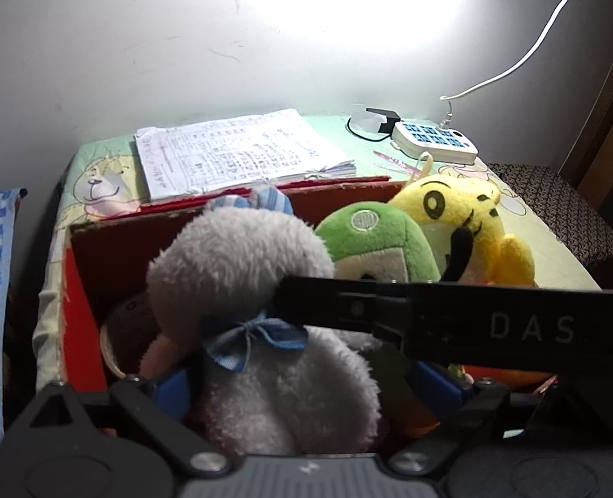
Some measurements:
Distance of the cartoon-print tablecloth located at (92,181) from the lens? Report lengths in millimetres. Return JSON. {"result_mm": 402}
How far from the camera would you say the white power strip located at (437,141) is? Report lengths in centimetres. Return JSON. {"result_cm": 59.3}
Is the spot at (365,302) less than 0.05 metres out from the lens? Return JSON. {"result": false}
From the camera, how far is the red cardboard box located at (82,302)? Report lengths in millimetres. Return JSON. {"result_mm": 174}
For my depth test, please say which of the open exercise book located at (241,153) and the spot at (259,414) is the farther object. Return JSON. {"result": "open exercise book located at (241,153)"}
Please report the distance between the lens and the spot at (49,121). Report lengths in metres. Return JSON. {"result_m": 0.419}
